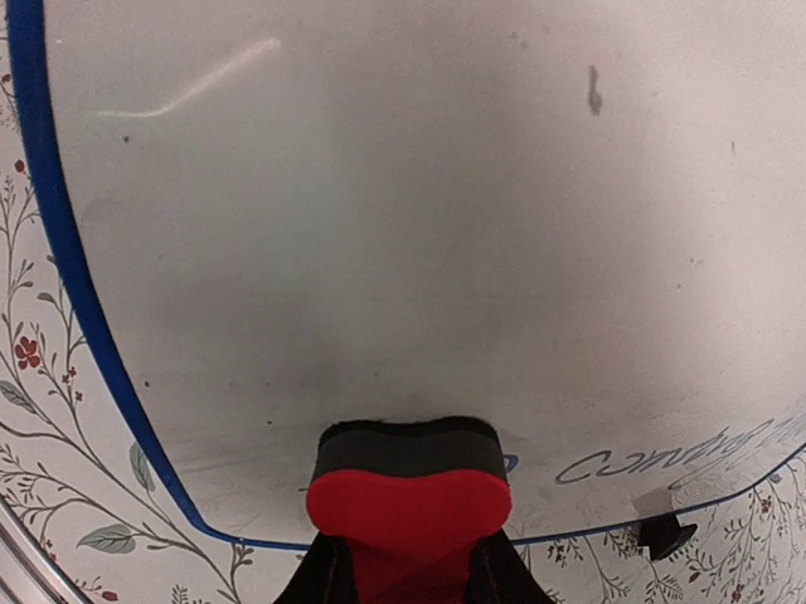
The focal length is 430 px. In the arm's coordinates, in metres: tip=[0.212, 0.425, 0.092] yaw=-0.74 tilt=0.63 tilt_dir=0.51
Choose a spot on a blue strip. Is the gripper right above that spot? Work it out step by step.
Blue strip: at (52, 200)
Where the gripper would land: (411, 519)
Error right in the image ≈ -0.060 m
Error up in the image ≈ 0.059 m
Image right, in the arm's axes = (cos(yaw), sin(yaw)) = (cos(-0.74), sin(-0.74)) = (0.738, -0.674)
Image up, in the arm's axes = (-sin(yaw), cos(yaw)) = (0.674, 0.738)
Move = error right × image right + error up × image up = -0.060 × (0.738, -0.674) + 0.059 × (0.674, 0.738) = (-0.005, 0.084) m
Target = tip + move = (0.212, 0.425) + (-0.005, 0.084) = (0.207, 0.509) m
Distance to move = √((-0.005)² + 0.084²) = 0.084 m
Lined up (within 0.02 m)? 0.084 ≥ 0.02, so no
